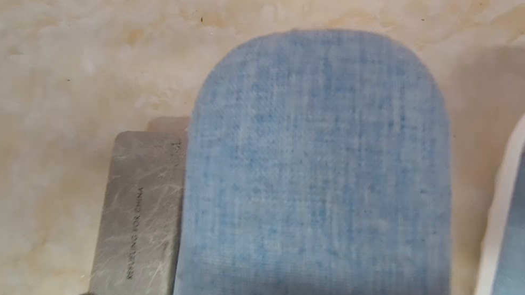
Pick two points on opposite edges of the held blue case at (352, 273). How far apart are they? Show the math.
Actual span ≈ 6.1 cm
Endpoints: (177, 272), (449, 275)
Span in pixels = √((449 - 177)² + (275 - 272)²) = 272 px
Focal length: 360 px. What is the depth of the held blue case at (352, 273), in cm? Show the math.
Distance = focal length × actual span / span in pixels = 360 × 6.1 / 272 = 8.1 cm
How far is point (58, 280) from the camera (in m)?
0.326
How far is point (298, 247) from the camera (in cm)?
7.8
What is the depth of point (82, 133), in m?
0.352
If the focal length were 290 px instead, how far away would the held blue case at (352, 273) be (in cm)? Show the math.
Distance = focal length × actual span / span in pixels = 290 × 6.1 / 272 = 6.5 cm
